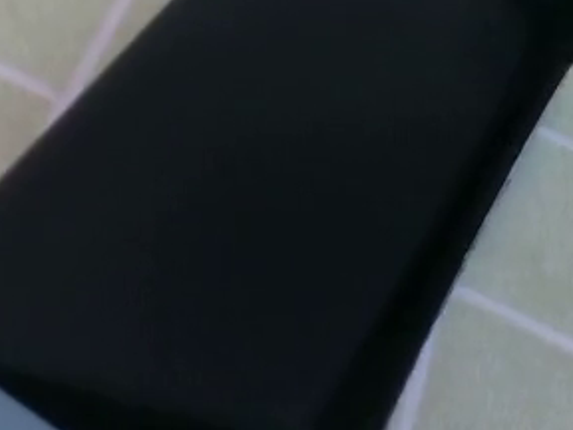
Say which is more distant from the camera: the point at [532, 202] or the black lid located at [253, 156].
It's the point at [532, 202].

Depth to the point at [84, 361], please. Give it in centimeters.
About 15.0 cm.

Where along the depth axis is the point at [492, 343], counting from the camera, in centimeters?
The point at [492, 343] sits about 22.4 cm away.

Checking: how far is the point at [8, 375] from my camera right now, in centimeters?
Roughly 15.1 cm.

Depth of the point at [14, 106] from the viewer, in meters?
I'd say 0.215 m.

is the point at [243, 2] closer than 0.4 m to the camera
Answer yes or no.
yes

